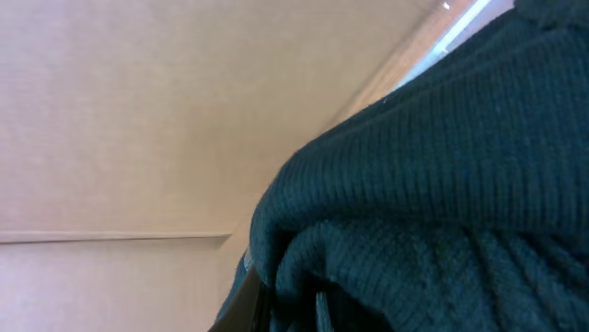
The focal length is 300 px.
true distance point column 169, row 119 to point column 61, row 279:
52 centimetres
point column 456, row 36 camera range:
17 centimetres
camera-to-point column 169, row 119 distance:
42 centimetres
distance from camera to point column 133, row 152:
46 centimetres
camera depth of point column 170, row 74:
36 centimetres
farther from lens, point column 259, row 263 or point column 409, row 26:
point column 409, row 26
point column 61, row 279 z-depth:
65 centimetres
